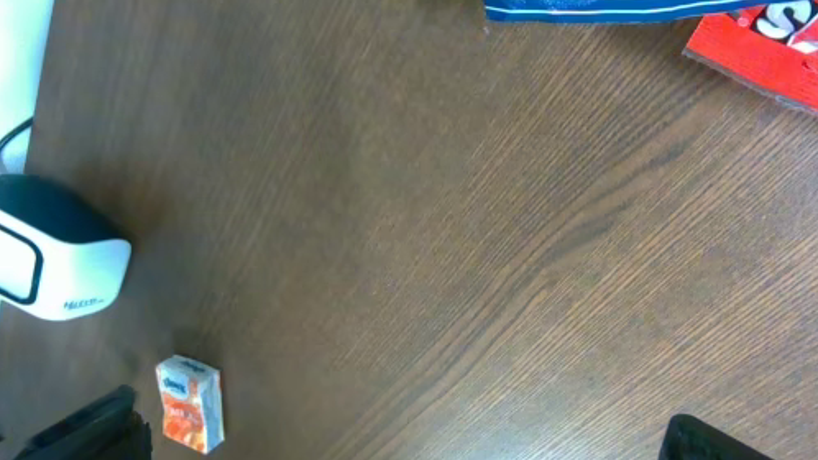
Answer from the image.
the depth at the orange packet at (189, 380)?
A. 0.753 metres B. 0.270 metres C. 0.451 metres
C.
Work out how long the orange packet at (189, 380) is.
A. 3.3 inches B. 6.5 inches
A.
